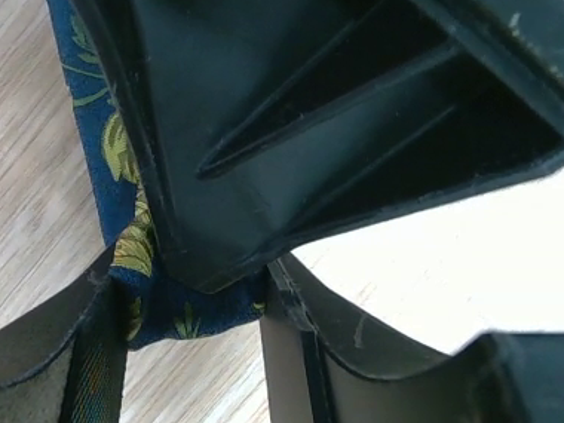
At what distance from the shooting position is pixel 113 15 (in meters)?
0.064

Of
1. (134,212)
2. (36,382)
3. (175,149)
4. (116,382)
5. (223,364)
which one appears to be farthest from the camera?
(223,364)

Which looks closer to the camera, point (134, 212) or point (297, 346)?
point (297, 346)

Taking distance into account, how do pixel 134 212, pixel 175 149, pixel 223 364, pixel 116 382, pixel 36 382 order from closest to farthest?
pixel 36 382 → pixel 175 149 → pixel 116 382 → pixel 134 212 → pixel 223 364

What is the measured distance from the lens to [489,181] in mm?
80

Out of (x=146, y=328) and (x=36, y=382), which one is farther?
(x=146, y=328)

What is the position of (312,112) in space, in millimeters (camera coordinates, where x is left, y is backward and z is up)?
(-4, -78, 13)

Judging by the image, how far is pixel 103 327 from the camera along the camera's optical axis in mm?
99

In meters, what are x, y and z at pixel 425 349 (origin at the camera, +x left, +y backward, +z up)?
(-0.019, -0.083, -0.019)

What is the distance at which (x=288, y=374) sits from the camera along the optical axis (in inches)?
3.91

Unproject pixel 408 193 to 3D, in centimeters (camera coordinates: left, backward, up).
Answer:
(-1.8, -8.9, 0.3)

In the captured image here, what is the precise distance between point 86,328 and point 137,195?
7.0 centimetres

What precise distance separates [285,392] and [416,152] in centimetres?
4.7

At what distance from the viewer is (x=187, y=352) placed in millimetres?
173

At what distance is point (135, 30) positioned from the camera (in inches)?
2.71

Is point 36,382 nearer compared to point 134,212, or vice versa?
point 36,382

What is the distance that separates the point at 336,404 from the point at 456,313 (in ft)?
0.419

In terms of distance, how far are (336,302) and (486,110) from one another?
42 mm

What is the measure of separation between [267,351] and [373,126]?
0.062 metres

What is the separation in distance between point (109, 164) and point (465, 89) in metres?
0.100

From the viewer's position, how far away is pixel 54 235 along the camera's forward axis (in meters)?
0.158

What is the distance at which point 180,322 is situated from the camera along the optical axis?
0.445 ft

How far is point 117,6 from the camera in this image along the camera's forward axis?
0.064 meters
